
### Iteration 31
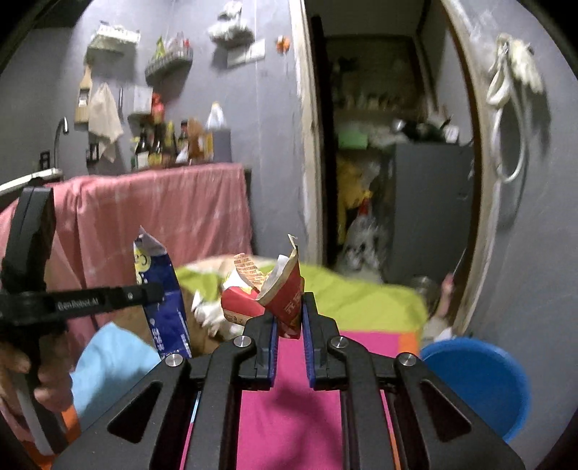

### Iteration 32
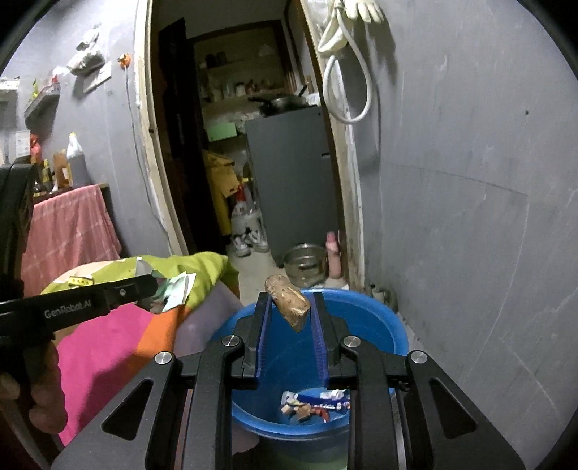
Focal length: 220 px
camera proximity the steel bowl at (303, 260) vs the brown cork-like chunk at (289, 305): the brown cork-like chunk
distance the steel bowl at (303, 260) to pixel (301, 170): 46 centimetres
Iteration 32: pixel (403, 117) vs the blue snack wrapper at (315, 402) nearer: the blue snack wrapper at (315, 402)
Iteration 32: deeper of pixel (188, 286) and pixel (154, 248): pixel (154, 248)
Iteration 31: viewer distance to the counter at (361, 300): 32 centimetres
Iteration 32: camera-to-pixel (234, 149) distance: 176 centimetres
